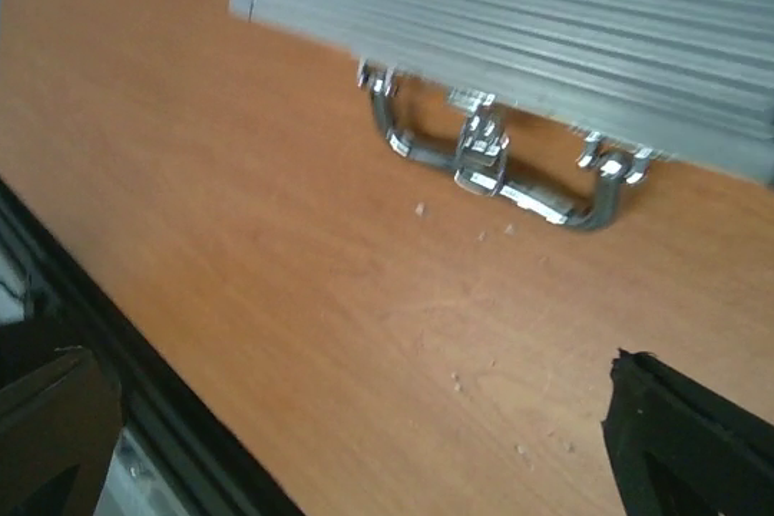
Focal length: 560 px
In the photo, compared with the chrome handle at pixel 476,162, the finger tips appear lower.
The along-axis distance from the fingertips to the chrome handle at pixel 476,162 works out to 11.6 cm.
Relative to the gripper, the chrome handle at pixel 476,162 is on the right.
